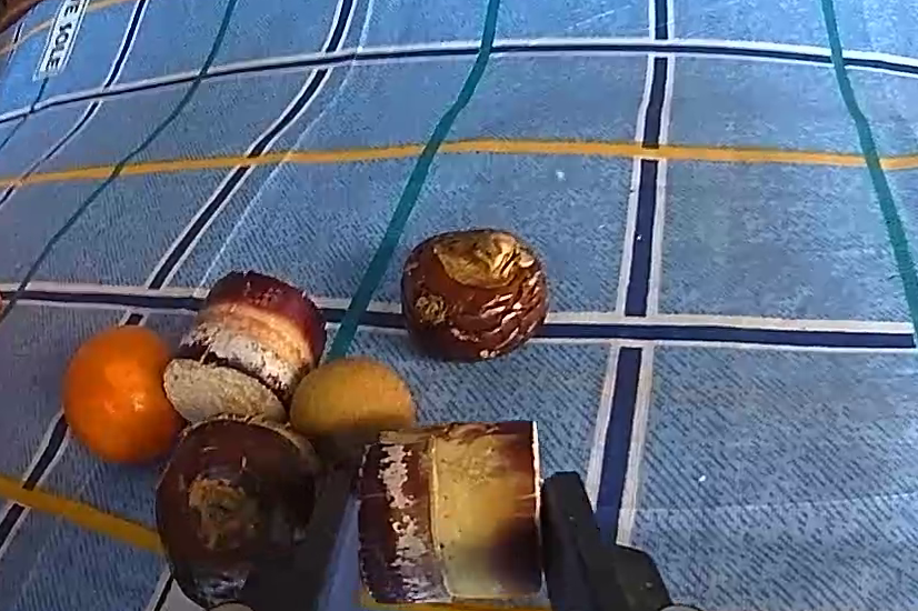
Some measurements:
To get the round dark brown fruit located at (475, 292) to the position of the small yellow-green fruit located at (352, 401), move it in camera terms 27 mm to the left, 24 mm down and 21 mm back.
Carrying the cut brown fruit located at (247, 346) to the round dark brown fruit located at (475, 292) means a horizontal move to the right in the frame.
